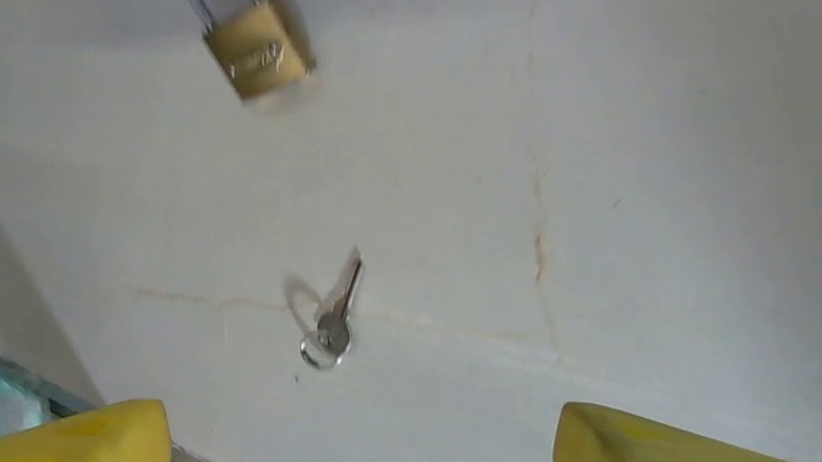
### Shift the hand to face the padlock: how much over and up or down? In cm, please. Count right and down as positive.
-3.2, -4.2

### How far ahead of your fingertips is the padlock, counting only the way the gripper faces? In cm, please.
11.3

